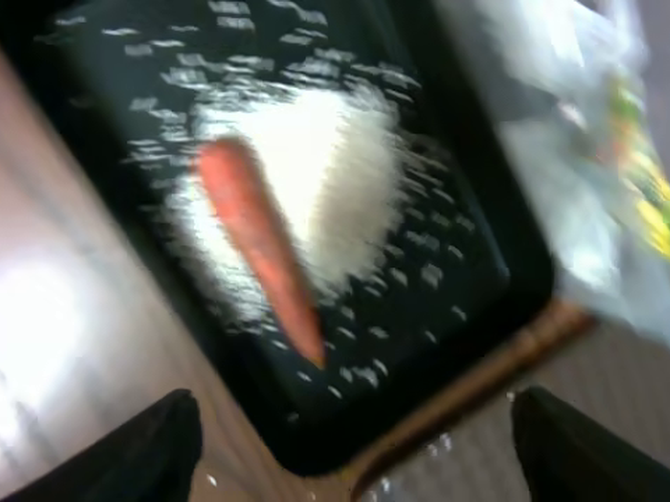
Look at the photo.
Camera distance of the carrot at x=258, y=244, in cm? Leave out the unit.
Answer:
23.0
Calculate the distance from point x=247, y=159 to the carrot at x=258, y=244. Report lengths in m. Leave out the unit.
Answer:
0.047
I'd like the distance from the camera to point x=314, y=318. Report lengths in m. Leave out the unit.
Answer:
0.258
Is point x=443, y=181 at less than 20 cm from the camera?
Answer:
No.
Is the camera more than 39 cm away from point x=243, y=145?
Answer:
No.
